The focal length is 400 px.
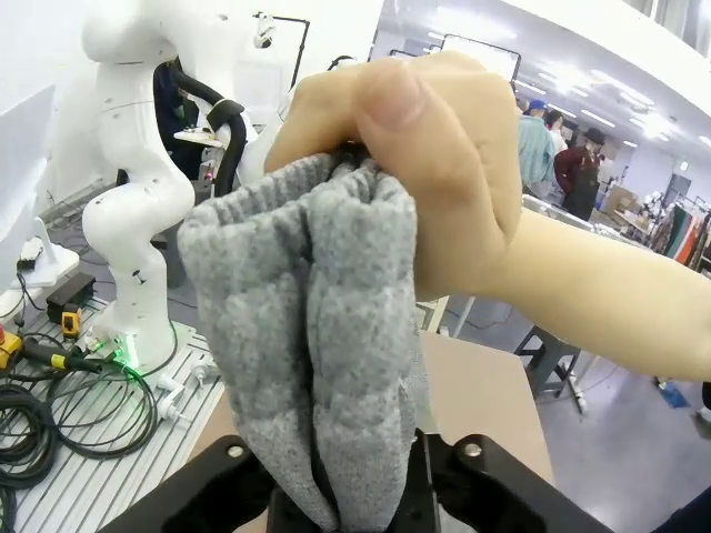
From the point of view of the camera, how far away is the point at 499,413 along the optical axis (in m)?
0.72

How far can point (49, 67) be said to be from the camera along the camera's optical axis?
5.986 feet

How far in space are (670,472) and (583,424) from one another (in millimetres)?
741

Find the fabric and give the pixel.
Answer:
(323,334)

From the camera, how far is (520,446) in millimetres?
650

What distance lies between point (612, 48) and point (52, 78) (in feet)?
17.33

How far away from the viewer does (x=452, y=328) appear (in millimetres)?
2597

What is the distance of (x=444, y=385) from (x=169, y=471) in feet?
1.77

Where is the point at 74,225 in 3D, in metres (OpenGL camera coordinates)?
(-2.183, 0.403, -2.557)

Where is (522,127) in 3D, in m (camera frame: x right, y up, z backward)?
(1.528, 1.393, -3.316)

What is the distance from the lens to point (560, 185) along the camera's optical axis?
11.716ft

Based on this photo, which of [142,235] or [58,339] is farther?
[58,339]

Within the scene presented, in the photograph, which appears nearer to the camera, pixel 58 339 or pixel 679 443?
pixel 58 339

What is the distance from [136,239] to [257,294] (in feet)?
2.15

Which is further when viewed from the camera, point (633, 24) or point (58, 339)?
point (633, 24)

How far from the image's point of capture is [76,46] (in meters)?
1.99

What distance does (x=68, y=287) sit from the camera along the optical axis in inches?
31.60

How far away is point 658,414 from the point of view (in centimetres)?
223.1
